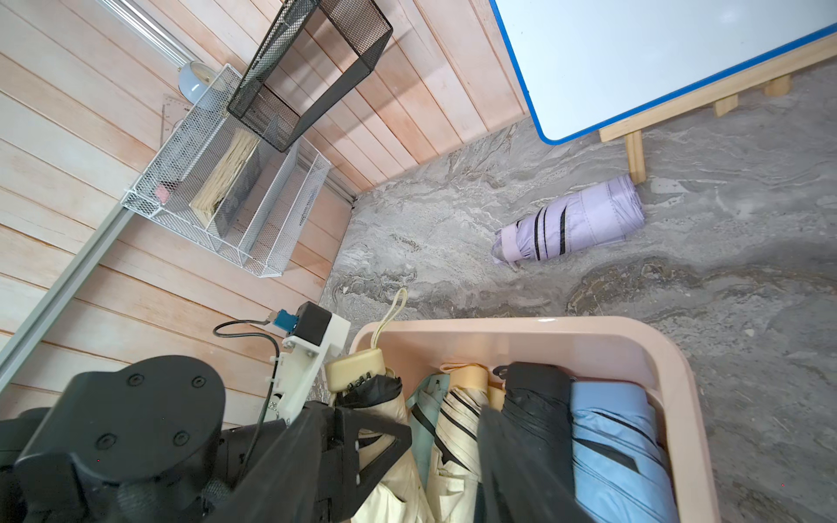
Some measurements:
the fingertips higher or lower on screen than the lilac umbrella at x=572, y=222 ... lower
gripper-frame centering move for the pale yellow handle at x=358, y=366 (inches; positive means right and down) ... [-1.5, 3.7]
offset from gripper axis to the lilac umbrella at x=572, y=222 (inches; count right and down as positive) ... [8.0, 1.3]
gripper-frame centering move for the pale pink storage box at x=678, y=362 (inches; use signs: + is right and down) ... [5.9, 1.2]
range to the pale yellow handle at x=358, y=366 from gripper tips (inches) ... 6.1
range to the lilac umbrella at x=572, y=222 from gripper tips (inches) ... 13.4
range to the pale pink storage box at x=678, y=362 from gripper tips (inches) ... 6.4
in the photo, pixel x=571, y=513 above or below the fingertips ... below
